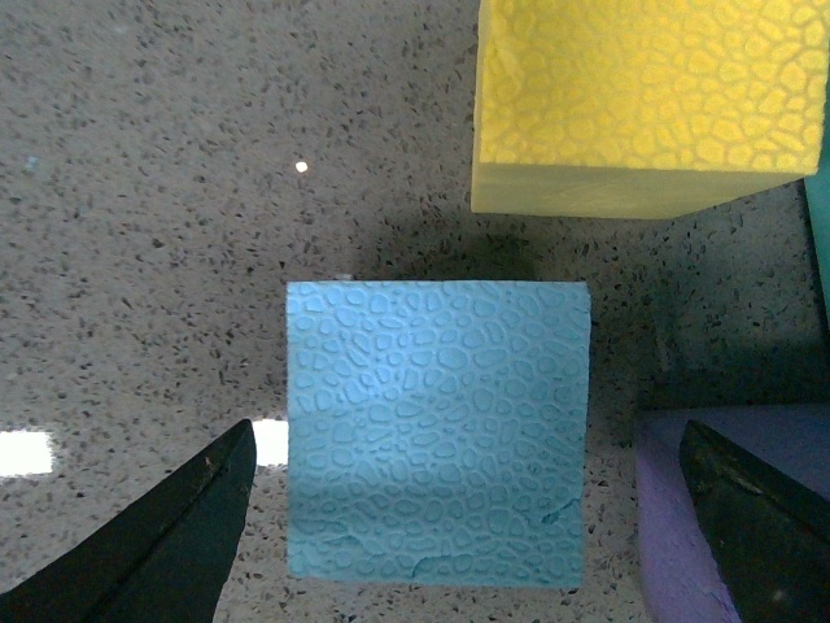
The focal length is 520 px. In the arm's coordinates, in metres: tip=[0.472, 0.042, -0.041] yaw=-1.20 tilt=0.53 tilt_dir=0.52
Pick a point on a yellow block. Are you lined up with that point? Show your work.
Yellow block: pixel (649, 104)
Where the gripper would land: (456, 433)
Offset right in the picture ≈ 0.030 m
Offset up in the picture ≈ 0.057 m
Picture right, in the arm's axes = (cos(yaw), sin(yaw)) = (cos(-1.20), sin(-1.20)) = (0.362, -0.932)
Picture up, in the arm's axes = (-sin(yaw), cos(yaw)) = (0.932, 0.362)
Move = offset right × picture right + offset up × picture up = 0.030 × (0.362, -0.932) + 0.057 × (0.932, 0.362) = (0.064, -0.007) m
Target = tip + move = (0.472, 0.042) + (0.064, -0.007) = (0.536, 0.035) m
Distance to move = √(0.064² + (-0.007)²) = 0.064 m
Lined up (within 0.02 m)? 0.064 ≥ 0.02, so no
